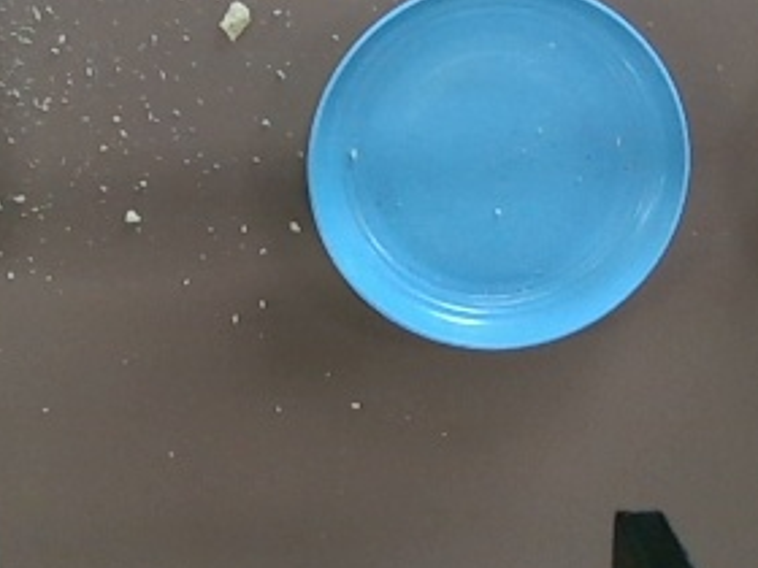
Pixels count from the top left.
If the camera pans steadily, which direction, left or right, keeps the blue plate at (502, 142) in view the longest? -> Right.
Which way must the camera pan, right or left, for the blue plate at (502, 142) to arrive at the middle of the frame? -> Right.
